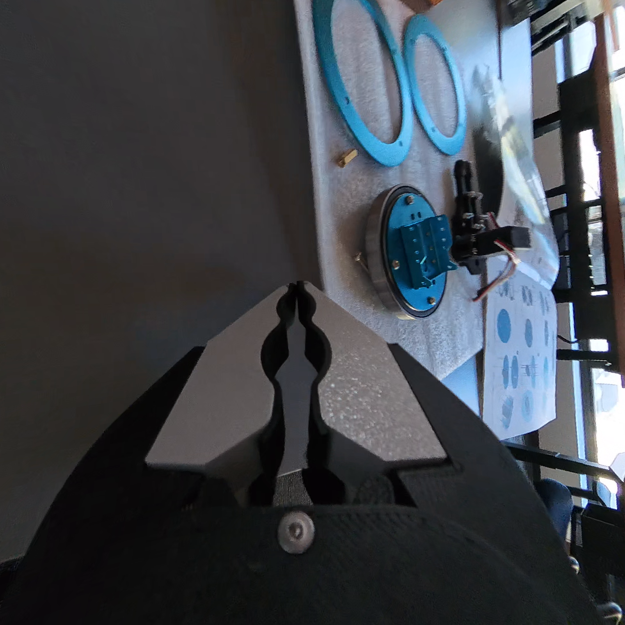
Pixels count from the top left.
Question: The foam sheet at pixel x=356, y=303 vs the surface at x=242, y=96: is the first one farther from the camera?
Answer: Yes.

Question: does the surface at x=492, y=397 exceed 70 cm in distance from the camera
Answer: No.

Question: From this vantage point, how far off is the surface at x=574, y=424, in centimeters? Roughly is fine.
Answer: ~256 cm.

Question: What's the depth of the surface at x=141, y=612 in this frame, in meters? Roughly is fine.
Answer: ~0.04 m.

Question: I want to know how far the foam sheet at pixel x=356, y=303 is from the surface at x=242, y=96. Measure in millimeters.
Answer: ~125 mm.

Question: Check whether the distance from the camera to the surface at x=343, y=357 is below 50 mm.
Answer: No.

